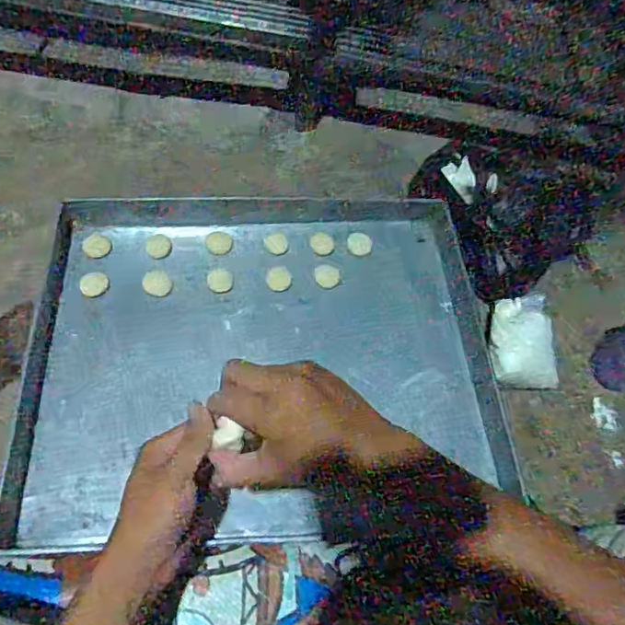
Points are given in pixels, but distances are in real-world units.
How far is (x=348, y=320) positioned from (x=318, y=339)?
1.93 inches

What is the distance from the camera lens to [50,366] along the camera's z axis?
0.609m

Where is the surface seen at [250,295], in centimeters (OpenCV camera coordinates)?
(-8.1, -2.4, 70.8)

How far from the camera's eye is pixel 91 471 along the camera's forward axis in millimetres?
575

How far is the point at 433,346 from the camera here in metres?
0.688

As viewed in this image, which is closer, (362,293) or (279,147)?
(362,293)

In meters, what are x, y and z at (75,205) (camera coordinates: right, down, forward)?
(-0.310, -0.140, 0.696)

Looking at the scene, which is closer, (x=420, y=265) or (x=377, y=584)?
(x=377, y=584)

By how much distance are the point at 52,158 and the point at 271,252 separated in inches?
15.14

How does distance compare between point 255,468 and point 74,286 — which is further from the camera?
point 74,286

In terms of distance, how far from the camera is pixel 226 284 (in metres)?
0.708

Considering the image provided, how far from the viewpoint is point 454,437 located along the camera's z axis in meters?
0.661

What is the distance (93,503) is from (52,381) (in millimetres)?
142

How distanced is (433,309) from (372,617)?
0.385 metres

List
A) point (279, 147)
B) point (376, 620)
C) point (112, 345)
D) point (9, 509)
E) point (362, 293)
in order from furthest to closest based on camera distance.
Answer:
point (279, 147), point (362, 293), point (112, 345), point (9, 509), point (376, 620)

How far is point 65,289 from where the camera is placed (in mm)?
660

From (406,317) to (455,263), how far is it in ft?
0.312

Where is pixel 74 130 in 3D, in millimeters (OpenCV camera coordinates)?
(-373, -286, 829)

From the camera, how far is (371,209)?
0.775 m

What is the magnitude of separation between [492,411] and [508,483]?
0.255 feet

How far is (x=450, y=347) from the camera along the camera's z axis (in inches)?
26.82

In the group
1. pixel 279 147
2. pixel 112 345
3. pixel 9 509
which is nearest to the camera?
pixel 9 509

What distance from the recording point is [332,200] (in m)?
0.789
